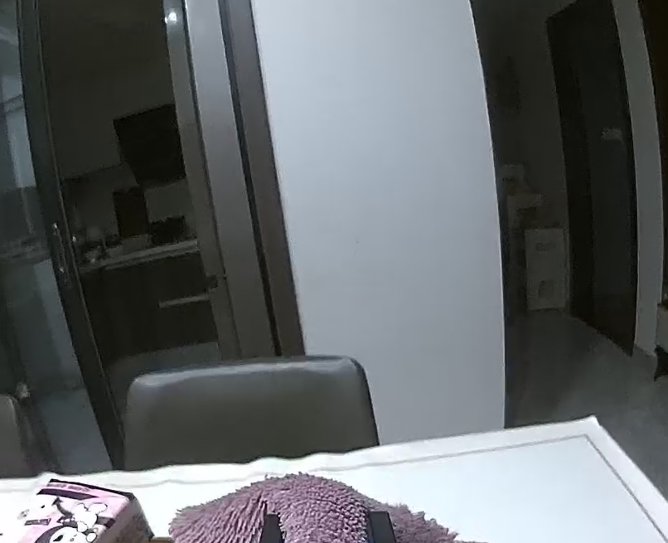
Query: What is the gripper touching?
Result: A fuzzy purple cloth
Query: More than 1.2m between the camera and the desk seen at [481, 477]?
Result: No.
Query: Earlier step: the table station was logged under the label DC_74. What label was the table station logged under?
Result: The table station was logged under the label DC_74.
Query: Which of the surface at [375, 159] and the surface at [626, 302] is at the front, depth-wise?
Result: The surface at [375, 159].
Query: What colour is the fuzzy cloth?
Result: The fuzzy cloth is a dusty purple.
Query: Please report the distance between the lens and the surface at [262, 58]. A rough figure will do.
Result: 1.3m.
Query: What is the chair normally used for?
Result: A chair is normally used for sitting on.
